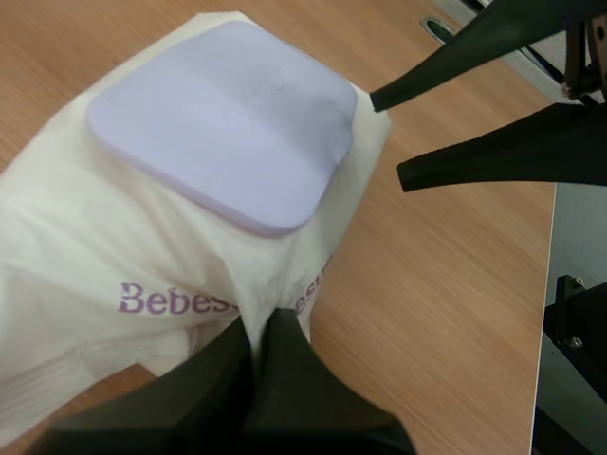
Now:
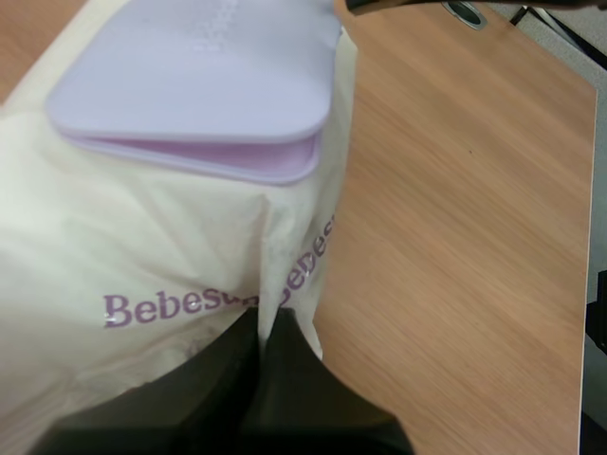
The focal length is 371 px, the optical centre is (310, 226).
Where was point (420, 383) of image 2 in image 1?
[391, 371]
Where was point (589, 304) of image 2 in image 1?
[547, 307]
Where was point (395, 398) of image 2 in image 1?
[368, 383]
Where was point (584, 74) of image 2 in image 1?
[553, 96]
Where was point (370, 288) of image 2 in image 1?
[348, 285]
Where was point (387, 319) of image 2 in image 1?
[363, 313]
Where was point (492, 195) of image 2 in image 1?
[463, 205]
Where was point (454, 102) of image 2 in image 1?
[431, 118]
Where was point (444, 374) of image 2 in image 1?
[413, 364]
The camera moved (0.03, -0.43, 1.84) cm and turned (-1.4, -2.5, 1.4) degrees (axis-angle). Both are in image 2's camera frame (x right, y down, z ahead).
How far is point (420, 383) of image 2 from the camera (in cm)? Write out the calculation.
Same point in image 1: (391, 371)
Lens distortion: small
Corrected for the turn = (391, 371) rotated by (1.4, 2.5, -1.4) degrees = (411, 360)
Parallax in y = 360 - 383 = -23 px
Pixels from centre = 360 - 226 = 134 px
Depth = (focal length * move down - pixels from centre * move ahead) / parallax = (371 * (-0.43) - 134 * 1.84) / (-23) = (-159.53 - 246.56) / (-23) = -406.09 / (-23) = 17.7 cm
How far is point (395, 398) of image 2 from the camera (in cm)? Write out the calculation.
Same point in image 1: (368, 383)
Lens distortion: small
Corrected for the turn = (368, 383) rotated by (1.4, 2.5, -1.4) degrees = (388, 372)
Parallax in y = 372 - 398 = -26 px
Pixels from centre = 372 - 226 = 146 px
Depth = (focal length * move down - pixels from centre * move ahead) / parallax = (371 * (-0.43) - 146 * 1.84) / (-26) = (-159.53 - 268.64) / (-26) = -428.17 / (-26) = 16.5 cm
